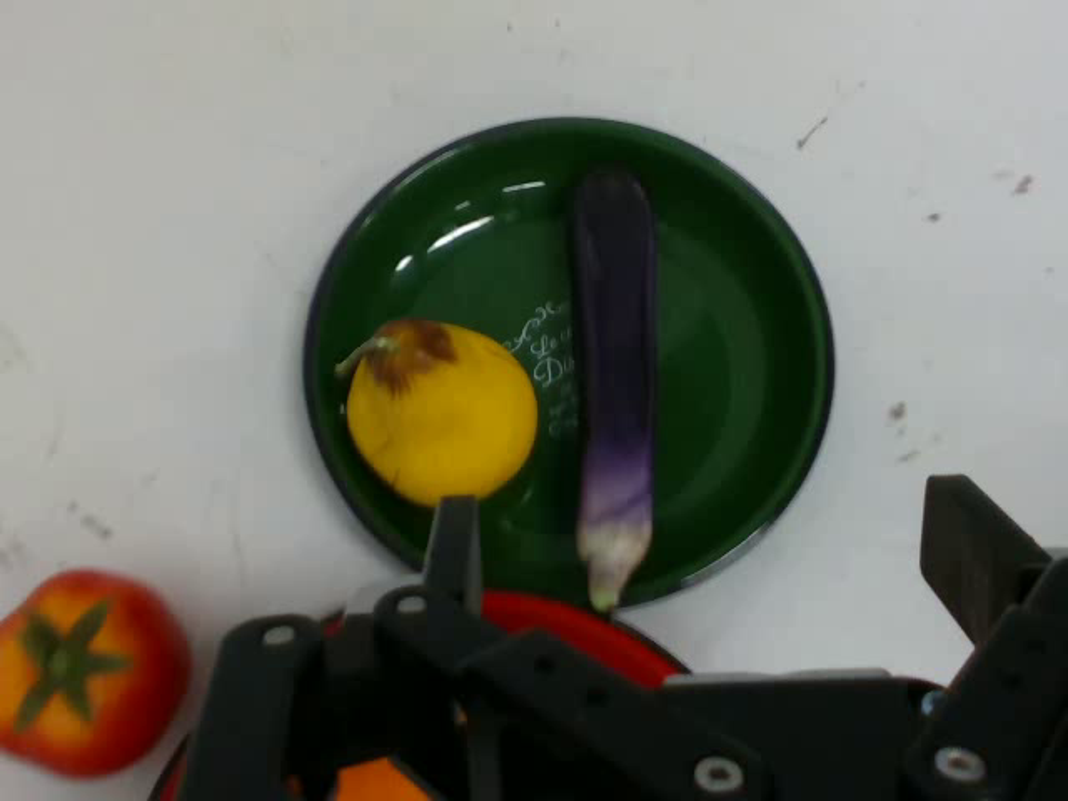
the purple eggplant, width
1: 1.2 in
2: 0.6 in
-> 1: 1.2 in
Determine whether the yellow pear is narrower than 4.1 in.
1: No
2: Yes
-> 2: Yes
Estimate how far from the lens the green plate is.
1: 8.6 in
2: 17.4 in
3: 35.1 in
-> 2: 17.4 in
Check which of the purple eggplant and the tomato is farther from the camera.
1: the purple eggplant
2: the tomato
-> 1: the purple eggplant
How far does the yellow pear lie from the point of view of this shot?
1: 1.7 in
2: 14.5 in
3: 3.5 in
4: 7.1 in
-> 2: 14.5 in
